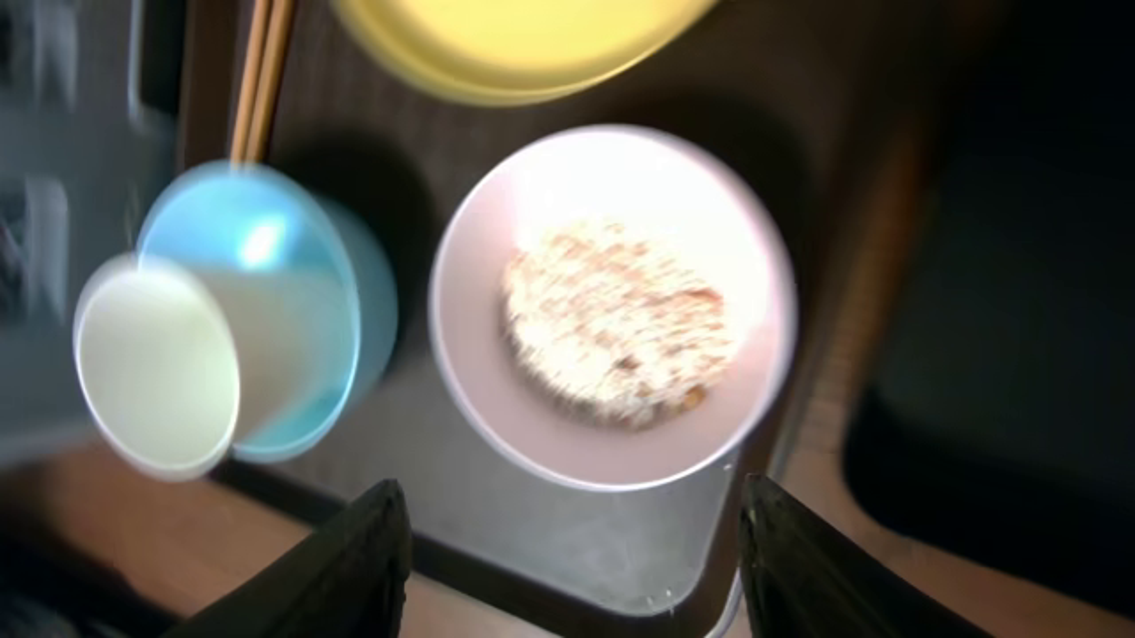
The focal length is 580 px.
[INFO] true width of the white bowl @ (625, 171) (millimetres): 134
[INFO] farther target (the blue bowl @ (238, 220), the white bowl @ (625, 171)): blue bowl
